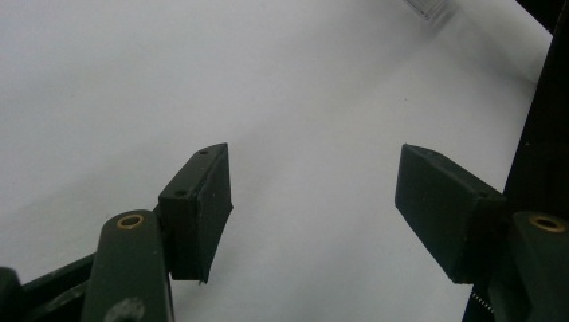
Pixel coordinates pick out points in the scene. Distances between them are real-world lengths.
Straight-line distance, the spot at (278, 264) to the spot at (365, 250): 57 millimeters.
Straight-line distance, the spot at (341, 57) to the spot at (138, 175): 179 millimeters.
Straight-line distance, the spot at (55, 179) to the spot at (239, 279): 98 millimeters.
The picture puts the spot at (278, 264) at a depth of 154 millimeters.
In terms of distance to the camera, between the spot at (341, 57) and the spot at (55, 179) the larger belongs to the spot at (341, 57).
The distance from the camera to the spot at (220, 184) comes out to 92 millimeters.
